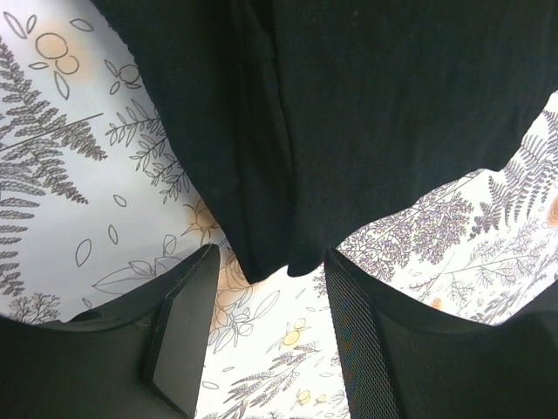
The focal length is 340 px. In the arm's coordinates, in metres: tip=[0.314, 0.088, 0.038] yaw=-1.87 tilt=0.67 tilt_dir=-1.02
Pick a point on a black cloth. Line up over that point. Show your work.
Black cloth: pixel (315, 115)
Where the gripper would land: (265, 250)
Offset right in the picture: about 0.018 m
Offset up in the picture: about 0.058 m
Picture right, in the arm's axes = (cos(yaw), sin(yaw)) = (cos(-1.87), sin(-1.87)) = (-0.295, -0.956)
Picture up, in the arm's axes = (-sin(yaw), cos(yaw)) = (0.956, -0.295)
Move = offset right * picture right + offset up * picture up = 0.018 * (-0.295, -0.956) + 0.058 * (0.956, -0.295) = (0.050, -0.034) m
Goal = tip + move = (0.314, 0.088) + (0.050, -0.034) = (0.364, 0.054) m
Distance to move = sqrt(0.050^2 + (-0.034)^2) = 0.060 m
Already lined up (within 0.02 m)? 0.060 >= 0.02, so no
